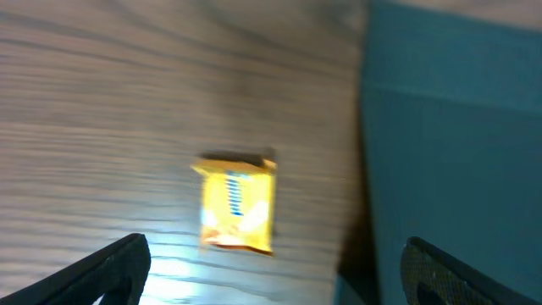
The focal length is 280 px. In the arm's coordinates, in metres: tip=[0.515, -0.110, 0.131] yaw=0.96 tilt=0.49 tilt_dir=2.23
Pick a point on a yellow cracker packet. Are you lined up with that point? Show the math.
Yellow cracker packet: at (238, 195)
Going straight down, the gripper lands at: (248, 199)
Error right in the image ≈ -0.007 m
Error up in the image ≈ 0.003 m
Image right, in the arm's axes = (cos(yaw), sin(yaw)) = (cos(0.96), sin(0.96)) = (0.574, 0.819)
Image up, in the arm's axes = (-sin(yaw), cos(yaw)) = (-0.819, 0.574)
Move = error right * image right + error up * image up = -0.007 * (0.574, 0.819) + 0.003 * (-0.819, 0.574) = (-0.006, -0.004) m
Target = tip + move = (0.515, -0.110) + (-0.006, -0.004) = (0.509, -0.114) m
Distance to move = sqrt((-0.006)^2 + (-0.004)^2) = 0.007 m
Lined up (within 0.02 m)? 0.007 < 0.02, so yes
